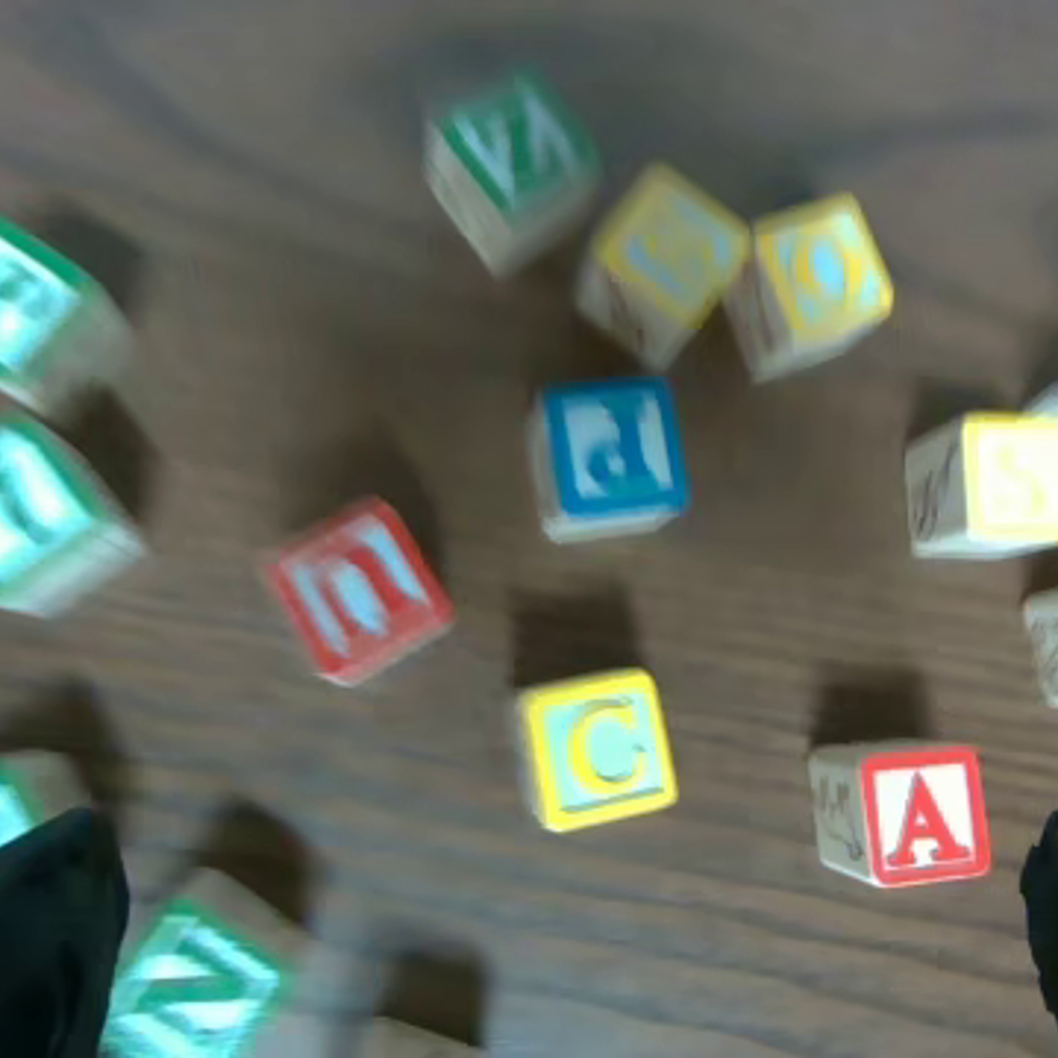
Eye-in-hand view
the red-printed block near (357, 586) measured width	3.0 centimetres
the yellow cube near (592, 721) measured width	3.1 centimetres
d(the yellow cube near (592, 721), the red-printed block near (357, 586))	5.8 centimetres
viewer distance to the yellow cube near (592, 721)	20.8 centimetres
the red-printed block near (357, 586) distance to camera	20.5 centimetres
